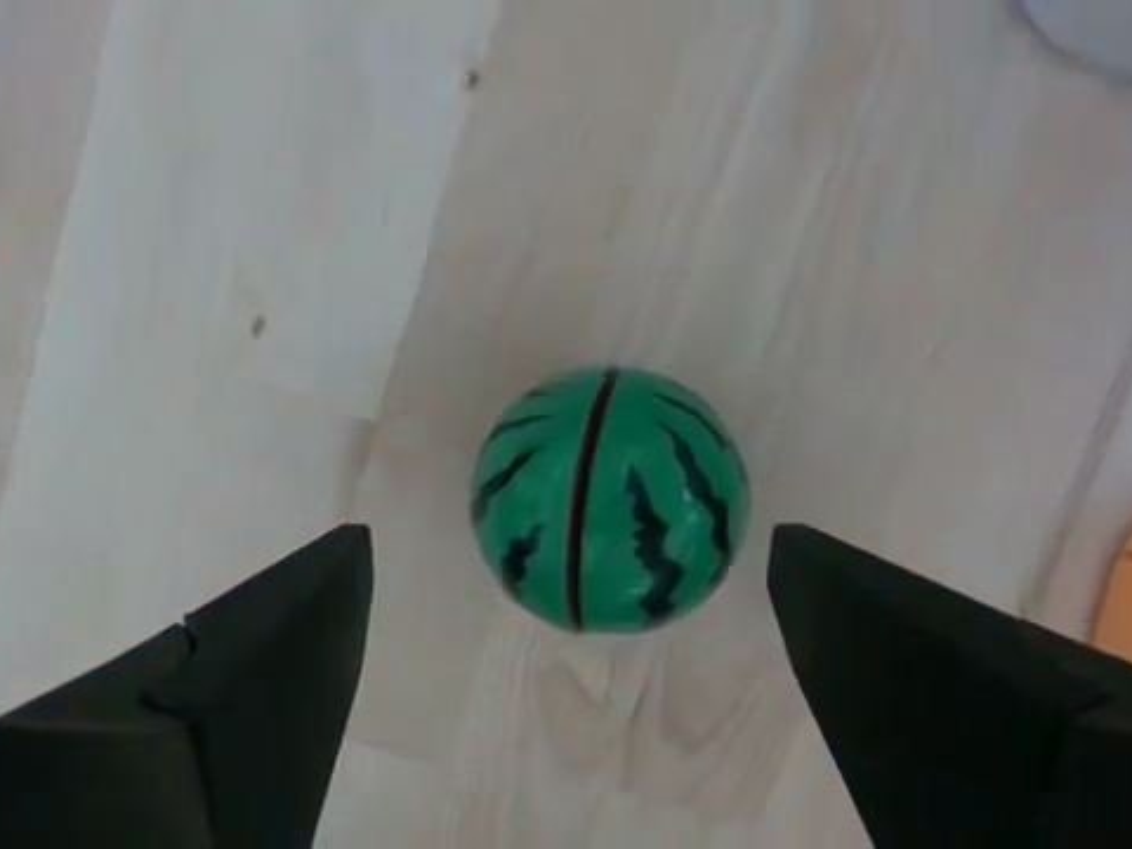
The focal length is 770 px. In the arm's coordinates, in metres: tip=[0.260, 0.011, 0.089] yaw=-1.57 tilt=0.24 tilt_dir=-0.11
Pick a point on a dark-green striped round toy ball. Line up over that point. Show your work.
Dark-green striped round toy ball: at (609, 498)
Spot straight below the gripper: (551, 497)
Offset right in the image ≈ 0.012 m
Offset up in the image ≈ 0.000 m
Image right, in the arm's axes = (cos(yaw), sin(yaw)) = (cos(-1.57), sin(-1.57)) = (0.001, -1.000)
Image up, in the arm's axes = (-sin(yaw), cos(yaw)) = (1.000, 0.001)
Move = offset right × image right + offset up × image up = 0.012 × (0.001, -1.000) + 0.000 × (1.000, 0.001) = (0.000, -0.012) m
New position = tip + move = (0.260, 0.011) + (0.000, -0.012) = (0.260, -0.001) m
Distance to move = √(0.000² + (-0.012)²) = 0.012 m
Lined up before moving (within 0.02 m)? 0.012 < 0.02, so yes
